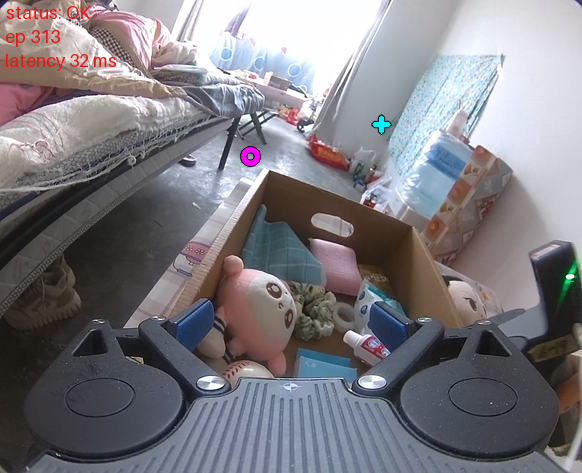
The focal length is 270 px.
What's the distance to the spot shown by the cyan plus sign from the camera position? about 94.4 inches
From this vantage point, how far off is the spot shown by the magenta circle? about 73.1 inches
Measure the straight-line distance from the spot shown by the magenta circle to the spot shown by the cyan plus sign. about 54.5 inches
